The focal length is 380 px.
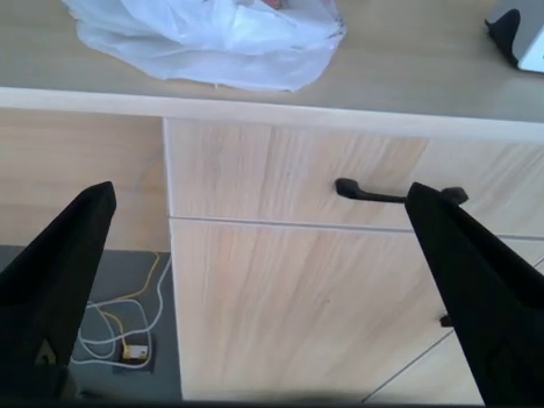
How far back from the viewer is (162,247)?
1174 millimetres

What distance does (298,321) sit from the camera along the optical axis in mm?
576

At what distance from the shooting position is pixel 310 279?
0.482 m

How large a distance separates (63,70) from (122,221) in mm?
843

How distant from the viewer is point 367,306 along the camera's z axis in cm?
54.7

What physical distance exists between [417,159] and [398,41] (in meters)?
0.124

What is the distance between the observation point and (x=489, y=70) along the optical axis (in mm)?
369

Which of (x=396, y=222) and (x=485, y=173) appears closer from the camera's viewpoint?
(x=485, y=173)

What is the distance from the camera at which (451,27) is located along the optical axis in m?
0.415

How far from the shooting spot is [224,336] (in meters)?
0.609

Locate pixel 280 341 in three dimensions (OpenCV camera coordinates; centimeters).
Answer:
(1.3, 22.4, 63.0)

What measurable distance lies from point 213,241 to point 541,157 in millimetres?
305

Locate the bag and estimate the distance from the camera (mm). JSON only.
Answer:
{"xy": [213, 40], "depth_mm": 243}

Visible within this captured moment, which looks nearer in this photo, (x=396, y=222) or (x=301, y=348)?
(x=396, y=222)

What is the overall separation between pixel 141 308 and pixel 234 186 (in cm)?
86.2

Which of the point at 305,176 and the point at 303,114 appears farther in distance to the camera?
the point at 305,176

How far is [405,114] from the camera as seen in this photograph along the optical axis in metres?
0.305

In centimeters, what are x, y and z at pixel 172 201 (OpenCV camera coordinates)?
(-9.7, -0.2, 36.8)
